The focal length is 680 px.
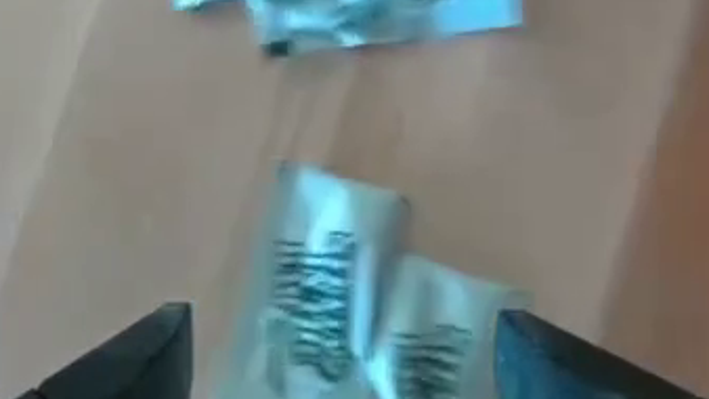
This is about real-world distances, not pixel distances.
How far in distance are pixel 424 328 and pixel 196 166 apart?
66 millimetres

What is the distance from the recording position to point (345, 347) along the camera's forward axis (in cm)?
15.5

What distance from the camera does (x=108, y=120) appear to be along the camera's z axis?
0.158 meters

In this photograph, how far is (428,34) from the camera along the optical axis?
0.543 ft

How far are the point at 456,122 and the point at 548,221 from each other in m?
0.032

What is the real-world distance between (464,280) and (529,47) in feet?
0.191

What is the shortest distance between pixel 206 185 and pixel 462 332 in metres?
0.069

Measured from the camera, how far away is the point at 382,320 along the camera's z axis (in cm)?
15.7

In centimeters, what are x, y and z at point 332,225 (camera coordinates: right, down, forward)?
(-0.5, 0.6, 15.4)

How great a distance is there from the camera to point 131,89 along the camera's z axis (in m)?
0.159

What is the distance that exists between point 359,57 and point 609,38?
0.061 metres

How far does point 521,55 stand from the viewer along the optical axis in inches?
6.64

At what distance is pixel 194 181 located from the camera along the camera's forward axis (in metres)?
0.159

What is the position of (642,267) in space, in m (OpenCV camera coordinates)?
(0.068, 0.016, 0.167)

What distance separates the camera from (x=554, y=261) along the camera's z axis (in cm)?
16.5

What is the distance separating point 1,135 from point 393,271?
99mm

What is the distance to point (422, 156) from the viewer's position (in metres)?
0.164

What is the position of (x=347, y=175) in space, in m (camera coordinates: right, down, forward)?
(-0.002, -0.006, 0.162)
